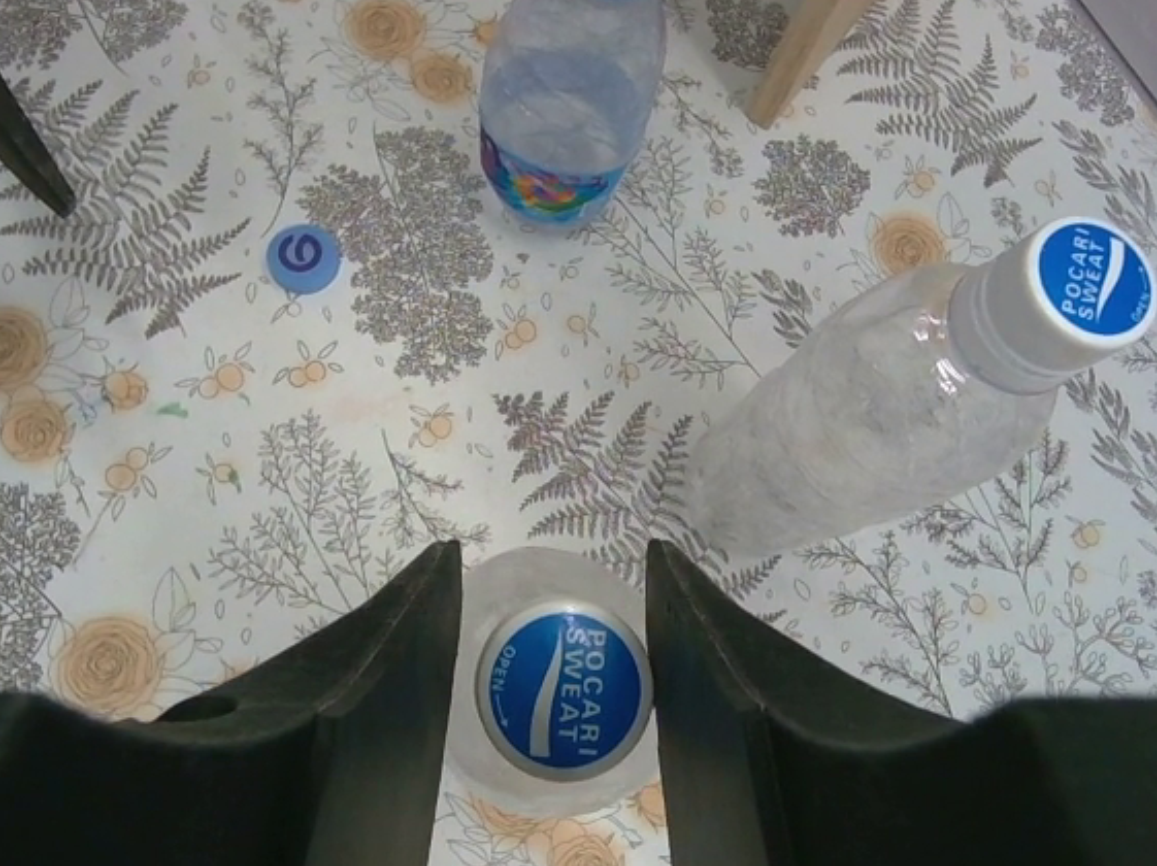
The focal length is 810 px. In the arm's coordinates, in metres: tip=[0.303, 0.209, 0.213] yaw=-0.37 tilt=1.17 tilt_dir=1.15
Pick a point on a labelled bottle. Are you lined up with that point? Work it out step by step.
Labelled bottle: pixel (551, 726)
Going straight down, the gripper lands at: (505, 638)
Gap right in the picture ≈ -0.002 m
Gap up in the picture ≈ -0.029 m
Picture right, in the arm's axes = (cos(yaw), sin(yaw)) = (cos(-0.37), sin(-0.37)) = (0.932, -0.362)
Picture up, in the arm's axes = (-sin(yaw), cos(yaw)) = (0.362, 0.932)
Move = gap right × picture right + gap up × picture up = -0.002 × (0.932, -0.362) + (-0.029) × (0.362, 0.932) = (-0.012, -0.026) m
Target = tip + move = (0.303, 0.209) + (-0.012, -0.026) = (0.291, 0.183) m
Length of the move = √((-0.012)² + (-0.026)²) = 0.029 m
Lined up (within 0.02 m)? 0.029 ≥ 0.02, so no
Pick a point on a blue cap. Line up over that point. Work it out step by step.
Blue cap: pixel (304, 260)
Going straight down, the gripper lands at: (505, 638)
Gap right in the picture ≈ -0.094 m
Gap up in the picture ≈ 0.163 m
Picture right, in the arm's axes = (cos(yaw), sin(yaw)) = (cos(-0.37), sin(-0.37)) = (0.932, -0.362)
Picture up, in the arm's axes = (-sin(yaw), cos(yaw)) = (0.362, 0.932)
Move = gap right × picture right + gap up × picture up = -0.094 × (0.932, -0.362) + 0.163 × (0.362, 0.932) = (-0.029, 0.186) m
Target = tip + move = (0.303, 0.209) + (-0.029, 0.186) = (0.274, 0.395) m
Length of the move = √((-0.029)² + 0.186²) = 0.188 m
Already lined up (within 0.02 m)? 0.188 ≥ 0.02, so no
